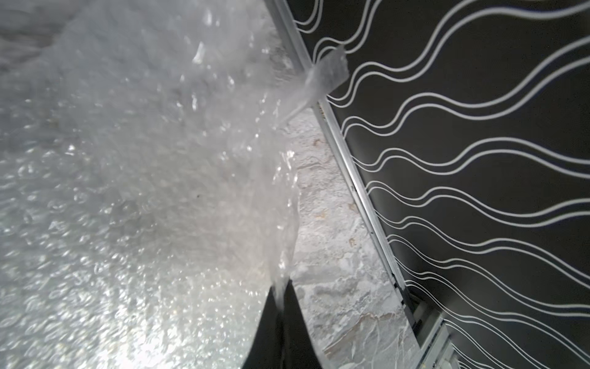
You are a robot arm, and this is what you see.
[request] Please report the distance between the lens and the point at column 302, row 281. (Unit: centimeters)
[reply] The camera is 18.7 cm from the point at column 302, row 281.
[request] Say the depth of the point at column 348, row 293. (Unit: centimeters)
[reply] About 21.3 cm from the camera.
[request] Between the point at column 231, row 303 and the point at column 112, row 292, what's the distance (centimeters)?
[reply] Approximately 7.4 cm.
[request] Give the depth of the point at column 281, row 81 relative to the camera. (Unit: centimeters)
[reply] 17.8 cm from the camera.
[request] I want to know how far the point at column 372, row 40 is from the camera. (Unit: centimeters)
[reply] About 17.1 cm.
[request] please estimate depth for the point at column 169, row 124
(Unit: centimeters)
[reply] Roughly 13.8 cm from the viewpoint.
[request] Estimate the camera's range to the point at column 112, row 292. (Unit: centimeters)
[reply] The point at column 112, row 292 sits about 12.3 cm away.
[request] Estimate depth: the point at column 231, row 303. (Unit: centimeters)
[reply] About 15.6 cm.
